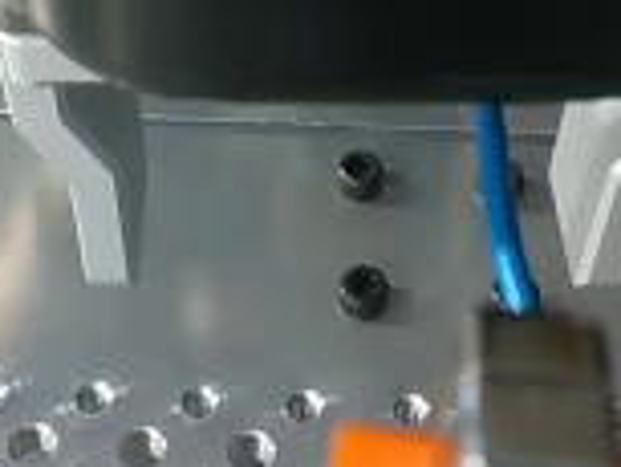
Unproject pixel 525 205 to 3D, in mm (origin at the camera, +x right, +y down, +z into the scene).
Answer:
(46, -6, 267)

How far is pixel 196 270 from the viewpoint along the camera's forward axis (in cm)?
25.1

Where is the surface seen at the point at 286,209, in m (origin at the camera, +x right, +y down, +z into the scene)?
(-0.005, -0.005, 0.262)

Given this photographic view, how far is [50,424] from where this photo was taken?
22.9cm

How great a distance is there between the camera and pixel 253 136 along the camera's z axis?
273mm

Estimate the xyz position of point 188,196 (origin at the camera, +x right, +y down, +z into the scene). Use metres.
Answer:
(-0.026, -0.008, 0.262)

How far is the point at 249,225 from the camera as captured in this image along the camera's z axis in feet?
0.849

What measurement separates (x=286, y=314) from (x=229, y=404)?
2.3 centimetres

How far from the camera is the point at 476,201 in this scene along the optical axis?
26.6 cm

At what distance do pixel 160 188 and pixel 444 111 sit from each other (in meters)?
0.068

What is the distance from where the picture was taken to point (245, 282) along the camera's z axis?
250mm

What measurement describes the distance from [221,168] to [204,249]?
22 mm

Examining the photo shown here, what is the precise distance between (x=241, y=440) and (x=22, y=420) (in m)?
0.041

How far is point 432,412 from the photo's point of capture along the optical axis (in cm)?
23.6

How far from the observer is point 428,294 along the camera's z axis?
25.1 centimetres

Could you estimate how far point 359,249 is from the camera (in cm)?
25.7
